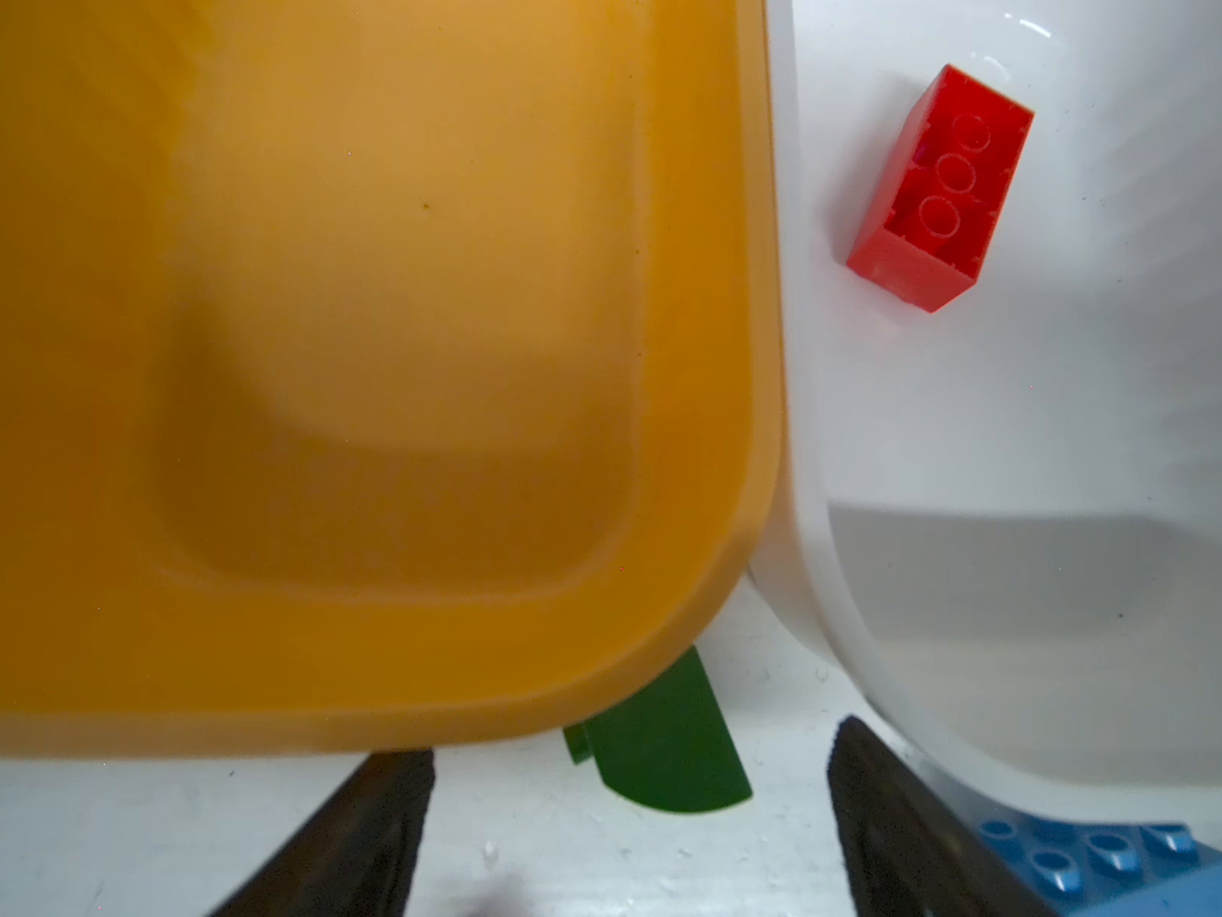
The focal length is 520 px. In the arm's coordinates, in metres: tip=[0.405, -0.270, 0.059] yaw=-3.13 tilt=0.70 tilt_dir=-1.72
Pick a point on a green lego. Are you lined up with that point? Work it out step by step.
Green lego: at (663, 755)
Spot straight below the gripper: (612, 720)
Gap right in the picture ~ 0.011 m
Gap up in the picture ~ -0.007 m
Picture right, in the arm's axes = (cos(yaw), sin(yaw)) = (cos(-3.13), sin(-3.13)) = (-1.000, -0.012)
Picture up, in the arm's axes = (-sin(yaw), cos(yaw)) = (0.012, -1.000)
Move = gap right * picture right + gap up * picture up = 0.011 * (-1.000, -0.012) + (-0.007) * (0.012, -1.000) = (-0.011, 0.007) m
Goal = tip + move = (0.405, -0.270) + (-0.011, 0.007) = (0.394, -0.263) m
Distance to move = sqrt((-0.011)**2 + 0.007**2) = 0.013 m
Lined up (within 0.02 m)? 0.013 < 0.02, so yes
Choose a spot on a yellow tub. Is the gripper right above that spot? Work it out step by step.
Yellow tub: at (373, 715)
Spot straight below the gripper: (612, 720)
Gap right in the picture ~ -0.039 m
Gap up in the picture ~ 0.009 m
Picture right, in the arm's axes = (cos(yaw), sin(yaw)) = (cos(-3.13), sin(-3.13)) = (-1.000, -0.012)
Picture up, in the arm's axes = (-sin(yaw), cos(yaw)) = (0.012, -1.000)
Move = gap right * picture right + gap up * picture up = -0.039 * (-1.000, -0.012) + 0.009 * (0.012, -1.000) = (0.039, -0.009) m
Goal = tip + move = (0.405, -0.270) + (0.039, -0.009) = (0.444, -0.279) m
Distance to move = sqrt(0.039**2 + (-0.009)**2) = 0.040 m
Lined up (within 0.02 m)? 0.040 >= 0.02, so no
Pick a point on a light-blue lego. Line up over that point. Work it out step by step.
Light-blue lego: at (1112, 873)
Spot straight below the gripper: (612, 720)
Gap right in the picture ~ 0.120 m
Gap up in the picture ~ -0.036 m
Picture right, in the arm's axes = (cos(yaw), sin(yaw)) = (cos(-3.13), sin(-3.13)) = (-1.000, -0.012)
Picture up, in the arm's axes = (-sin(yaw), cos(yaw)) = (0.012, -1.000)
Move = gap right * picture right + gap up * picture up = 0.120 * (-1.000, -0.012) + (-0.036) * (0.012, -1.000) = (-0.120, 0.035) m
Goal = tip + move = (0.405, -0.270) + (-0.120, 0.035) = (0.285, -0.235) m
Distance to move = sqrt((-0.120)**2 + 0.035**2) = 0.125 m
Lined up before moving (within 0.02 m)? 0.125 >= 0.02, so no
